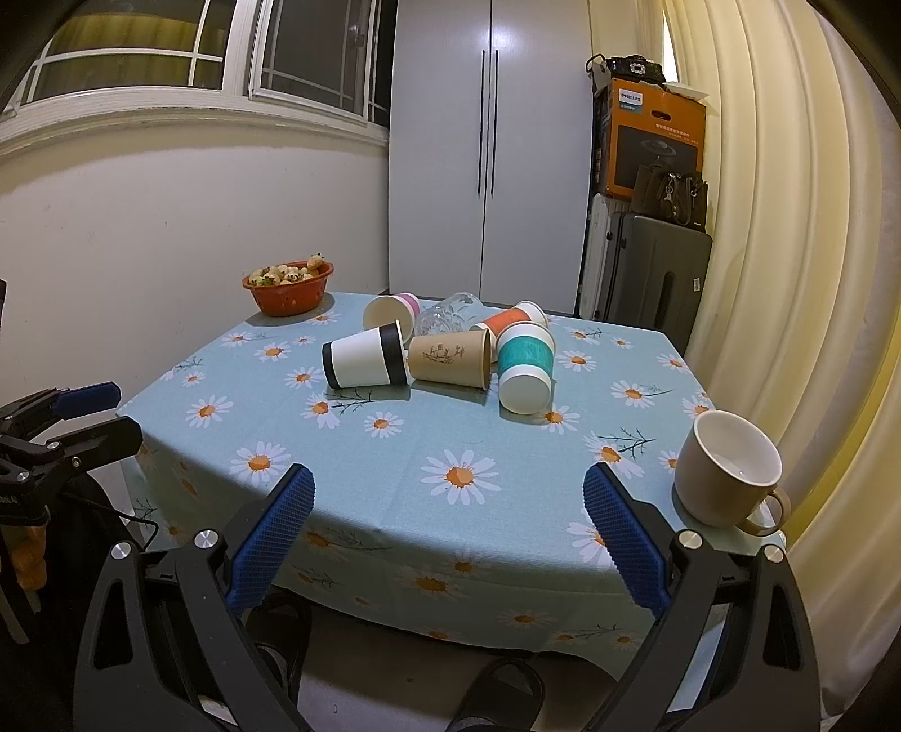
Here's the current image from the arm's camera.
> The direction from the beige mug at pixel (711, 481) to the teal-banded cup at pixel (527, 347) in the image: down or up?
up
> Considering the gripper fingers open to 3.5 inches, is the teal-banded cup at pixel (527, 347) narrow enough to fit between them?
yes
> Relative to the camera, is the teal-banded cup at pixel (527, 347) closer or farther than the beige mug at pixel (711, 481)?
farther
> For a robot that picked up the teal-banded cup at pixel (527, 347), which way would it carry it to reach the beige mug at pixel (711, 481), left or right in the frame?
right
